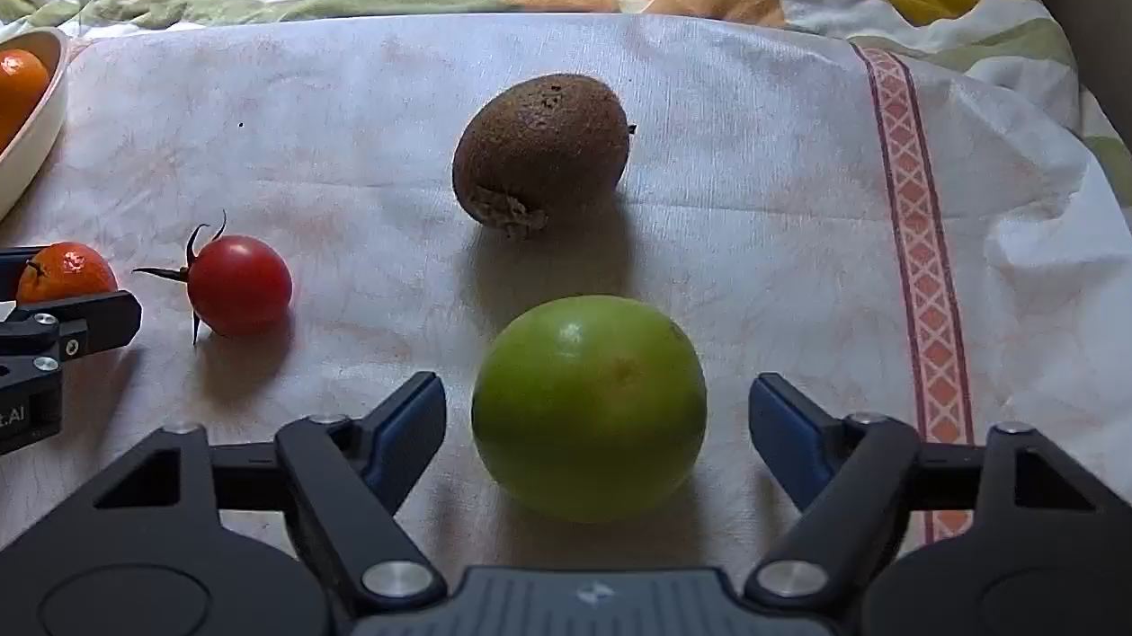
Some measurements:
### How broad is the green fruit located at 590,407? A rough figure will do. Tell me briefly.
About 4 cm.

### If I'm looking through this camera, how far away is the green fruit located at 590,407? A rough figure will do. Tell me briefly.
11 cm.

